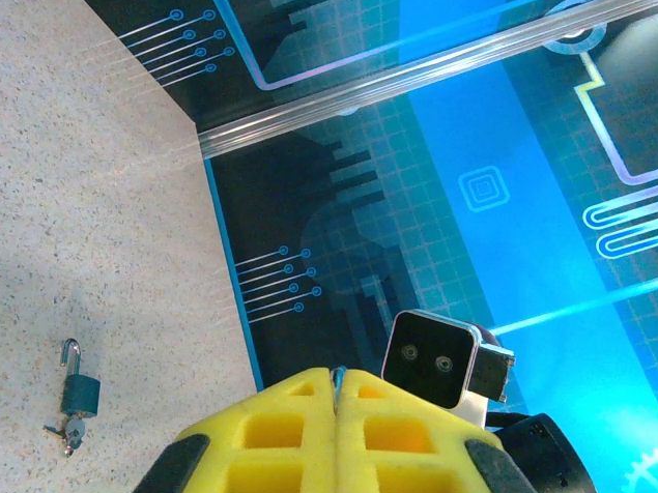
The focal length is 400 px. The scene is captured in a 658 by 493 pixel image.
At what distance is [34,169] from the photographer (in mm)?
310

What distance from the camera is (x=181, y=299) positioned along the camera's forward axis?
48.7 centimetres

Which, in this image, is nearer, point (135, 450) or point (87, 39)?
point (135, 450)

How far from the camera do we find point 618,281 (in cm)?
66.4

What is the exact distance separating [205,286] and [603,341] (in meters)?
0.634

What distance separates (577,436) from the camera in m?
0.628

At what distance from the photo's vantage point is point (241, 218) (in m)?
0.785

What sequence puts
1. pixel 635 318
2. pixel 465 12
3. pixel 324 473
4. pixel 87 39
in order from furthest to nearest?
pixel 465 12 → pixel 635 318 → pixel 87 39 → pixel 324 473

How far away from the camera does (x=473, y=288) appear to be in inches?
27.46

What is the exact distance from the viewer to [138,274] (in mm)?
410

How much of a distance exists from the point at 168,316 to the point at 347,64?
0.540 meters

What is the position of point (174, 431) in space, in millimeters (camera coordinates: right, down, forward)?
(-149, 178, 385)

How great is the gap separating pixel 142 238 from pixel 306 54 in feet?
1.407

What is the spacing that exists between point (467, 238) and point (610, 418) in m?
0.357

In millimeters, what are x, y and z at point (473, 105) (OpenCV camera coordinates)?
(275, -270, 765)

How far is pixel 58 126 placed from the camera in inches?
14.02

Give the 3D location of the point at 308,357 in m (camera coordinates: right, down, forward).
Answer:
(-0.037, 0.196, 0.710)

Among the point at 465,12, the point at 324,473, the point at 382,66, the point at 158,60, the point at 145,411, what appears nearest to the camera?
the point at 324,473

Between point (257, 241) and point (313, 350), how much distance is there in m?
0.229

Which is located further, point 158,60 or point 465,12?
point 465,12

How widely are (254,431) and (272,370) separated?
67.4 cm

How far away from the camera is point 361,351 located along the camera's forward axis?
70.1cm

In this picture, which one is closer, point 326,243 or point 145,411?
point 145,411
